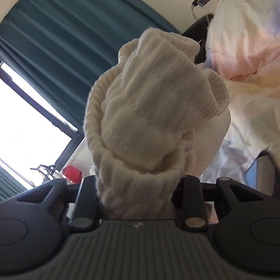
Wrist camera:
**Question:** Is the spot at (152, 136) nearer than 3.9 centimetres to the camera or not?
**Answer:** no

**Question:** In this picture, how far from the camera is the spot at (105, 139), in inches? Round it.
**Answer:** approximately 3 inches

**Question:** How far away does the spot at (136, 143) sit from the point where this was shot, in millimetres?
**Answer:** approximately 73 millimetres

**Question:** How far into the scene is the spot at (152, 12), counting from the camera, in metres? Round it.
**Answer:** approximately 1.70 metres

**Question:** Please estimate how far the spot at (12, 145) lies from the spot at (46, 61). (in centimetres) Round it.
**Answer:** approximately 110 centimetres

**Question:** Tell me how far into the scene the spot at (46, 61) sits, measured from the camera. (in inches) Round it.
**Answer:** approximately 65 inches

